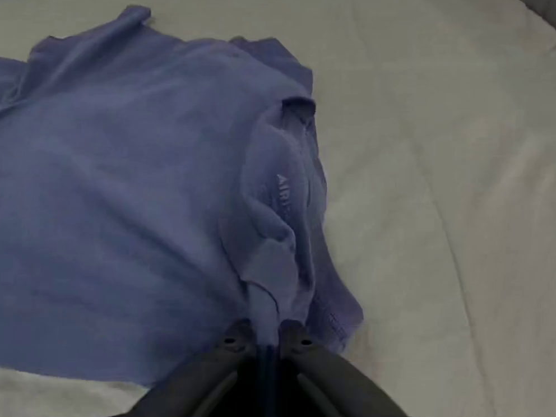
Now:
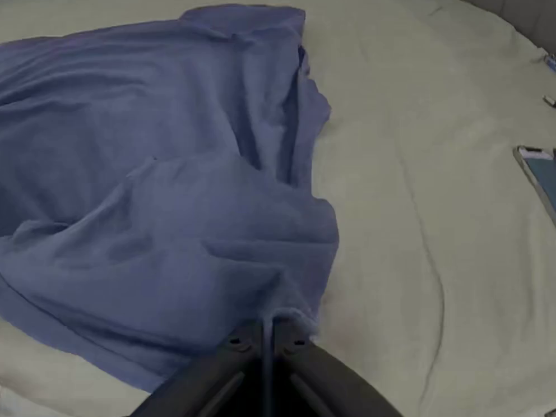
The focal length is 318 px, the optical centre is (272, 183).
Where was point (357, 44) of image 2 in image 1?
[360, 37]
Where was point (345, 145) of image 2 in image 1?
[367, 213]
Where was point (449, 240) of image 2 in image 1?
[506, 345]
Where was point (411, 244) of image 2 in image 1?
[462, 364]
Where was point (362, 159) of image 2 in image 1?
[393, 234]
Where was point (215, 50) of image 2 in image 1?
[169, 68]
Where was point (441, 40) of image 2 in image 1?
[454, 25]
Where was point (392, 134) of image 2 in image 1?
[426, 182]
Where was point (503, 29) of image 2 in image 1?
[513, 7]
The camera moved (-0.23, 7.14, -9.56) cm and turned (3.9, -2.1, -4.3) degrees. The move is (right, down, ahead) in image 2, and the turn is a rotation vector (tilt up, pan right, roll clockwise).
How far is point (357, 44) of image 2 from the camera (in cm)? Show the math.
Match in image 1: (360, 37)
Lens distortion: too large to triangulate
Depth by eye ≈ 44.1 cm
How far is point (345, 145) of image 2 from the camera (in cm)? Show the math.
Match in image 1: (367, 213)
Lens distortion: small
Without the rotation = (367, 213) rotated by (-3.9, 2.1, 4.3) degrees = (377, 243)
Parallax in y = 243 − 145 = 98 px
Pixels from centre = 243 − 183 = 60 px
Depth = (focal length × move down − pixels from centre × move ahead) ÷ parallax = (318 × 7.14 − 60 × (-9.56)) ÷ 98 = (2270.52 − (-573.6)) ÷ 98 = 2844.12 ÷ 98 = 29.0 cm
